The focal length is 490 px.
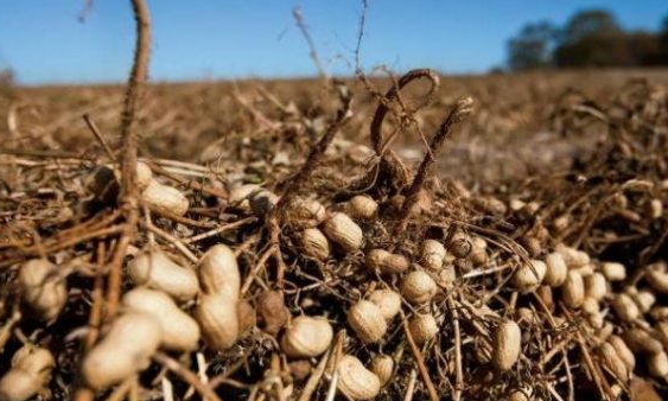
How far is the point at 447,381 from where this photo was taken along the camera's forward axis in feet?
3.74

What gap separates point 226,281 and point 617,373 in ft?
3.59

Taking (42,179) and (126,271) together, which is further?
(42,179)

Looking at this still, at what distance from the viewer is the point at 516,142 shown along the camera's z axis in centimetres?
488

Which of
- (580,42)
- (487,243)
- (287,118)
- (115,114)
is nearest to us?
(487,243)

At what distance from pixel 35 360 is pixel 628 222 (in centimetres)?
199

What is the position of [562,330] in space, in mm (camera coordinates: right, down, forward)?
(607, 344, 1275)

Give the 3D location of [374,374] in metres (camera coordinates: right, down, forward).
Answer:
(0.09, 0.40, 1.14)

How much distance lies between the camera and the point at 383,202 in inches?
53.3

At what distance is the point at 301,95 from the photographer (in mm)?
5490

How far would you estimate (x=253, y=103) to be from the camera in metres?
2.81

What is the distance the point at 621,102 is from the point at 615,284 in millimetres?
1612

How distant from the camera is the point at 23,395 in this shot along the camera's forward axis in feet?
3.13

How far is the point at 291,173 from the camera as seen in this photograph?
1.67 metres

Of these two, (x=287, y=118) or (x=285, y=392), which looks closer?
(x=285, y=392)

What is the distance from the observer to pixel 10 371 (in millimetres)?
973

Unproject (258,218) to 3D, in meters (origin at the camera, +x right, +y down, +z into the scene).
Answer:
(-0.19, 0.05, 1.25)

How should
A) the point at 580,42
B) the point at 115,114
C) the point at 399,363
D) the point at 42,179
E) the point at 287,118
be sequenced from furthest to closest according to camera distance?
the point at 580,42
the point at 115,114
the point at 287,118
the point at 42,179
the point at 399,363

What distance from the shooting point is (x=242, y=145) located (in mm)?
2216

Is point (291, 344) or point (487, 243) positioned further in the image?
point (487, 243)

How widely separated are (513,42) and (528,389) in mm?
63274

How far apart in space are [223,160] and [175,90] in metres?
7.88

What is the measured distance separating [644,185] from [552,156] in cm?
233
